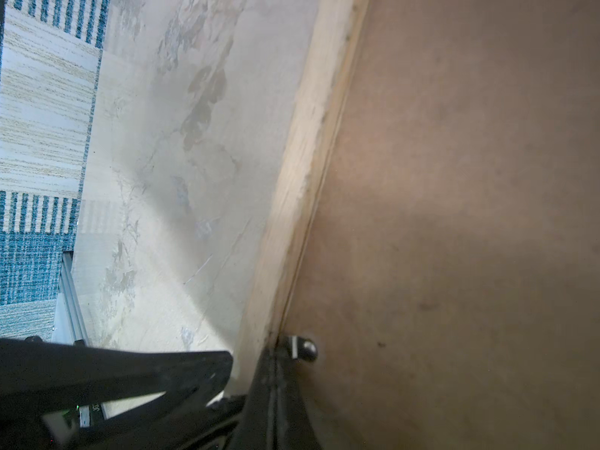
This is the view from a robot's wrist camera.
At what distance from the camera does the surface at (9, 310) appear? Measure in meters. 0.429
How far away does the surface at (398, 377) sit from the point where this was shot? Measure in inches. 3.0
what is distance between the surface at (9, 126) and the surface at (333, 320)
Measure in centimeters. 55.8
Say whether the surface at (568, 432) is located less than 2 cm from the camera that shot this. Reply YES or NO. NO
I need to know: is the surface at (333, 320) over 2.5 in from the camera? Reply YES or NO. YES
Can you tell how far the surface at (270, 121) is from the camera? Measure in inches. 4.8
